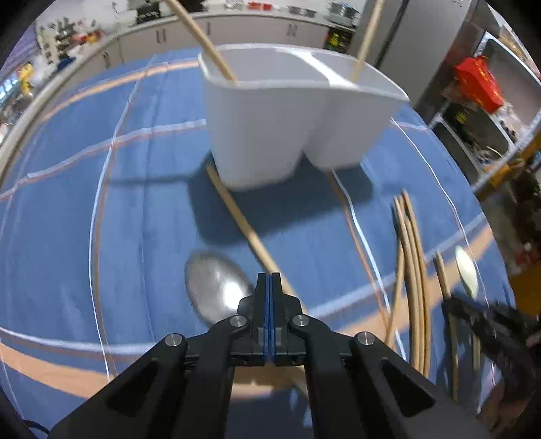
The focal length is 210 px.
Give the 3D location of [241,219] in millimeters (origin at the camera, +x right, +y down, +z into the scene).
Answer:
(-19, -4, 140)

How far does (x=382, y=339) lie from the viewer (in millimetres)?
117

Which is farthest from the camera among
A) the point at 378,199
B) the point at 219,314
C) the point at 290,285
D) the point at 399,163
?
the point at 399,163

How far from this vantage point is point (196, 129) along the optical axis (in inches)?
7.01

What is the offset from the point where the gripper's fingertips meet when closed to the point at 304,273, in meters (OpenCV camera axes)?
(0.023, -0.003, 0.002)

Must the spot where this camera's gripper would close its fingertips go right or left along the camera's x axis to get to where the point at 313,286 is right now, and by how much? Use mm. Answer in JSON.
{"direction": "right", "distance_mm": 29}

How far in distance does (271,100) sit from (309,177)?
0.090 m

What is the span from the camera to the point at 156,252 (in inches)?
4.84

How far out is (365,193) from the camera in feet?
0.565

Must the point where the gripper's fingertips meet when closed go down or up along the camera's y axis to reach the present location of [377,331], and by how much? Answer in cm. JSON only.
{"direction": "down", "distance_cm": 4.1}

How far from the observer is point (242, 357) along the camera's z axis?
67 mm

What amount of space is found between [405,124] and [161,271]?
38.4 cm

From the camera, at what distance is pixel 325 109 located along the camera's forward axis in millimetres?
105

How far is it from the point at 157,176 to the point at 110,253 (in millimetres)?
72

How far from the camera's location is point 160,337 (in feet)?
0.327

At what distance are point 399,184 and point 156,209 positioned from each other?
0.749 ft

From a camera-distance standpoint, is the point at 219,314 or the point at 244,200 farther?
the point at 244,200

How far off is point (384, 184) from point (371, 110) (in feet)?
0.299

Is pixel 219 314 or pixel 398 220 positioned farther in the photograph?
pixel 398 220

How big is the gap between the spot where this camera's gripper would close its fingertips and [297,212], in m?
0.053

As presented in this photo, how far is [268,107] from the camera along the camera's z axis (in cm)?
9.2

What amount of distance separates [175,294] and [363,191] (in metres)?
0.170

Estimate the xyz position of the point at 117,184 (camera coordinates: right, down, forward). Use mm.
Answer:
(-129, -35, 139)

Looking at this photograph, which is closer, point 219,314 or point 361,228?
point 219,314

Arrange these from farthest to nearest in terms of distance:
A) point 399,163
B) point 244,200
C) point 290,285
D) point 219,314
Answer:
point 399,163
point 244,200
point 290,285
point 219,314

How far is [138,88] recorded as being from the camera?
0.211 m

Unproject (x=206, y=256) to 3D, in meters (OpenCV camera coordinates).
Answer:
(-0.039, 0.019, 0.124)
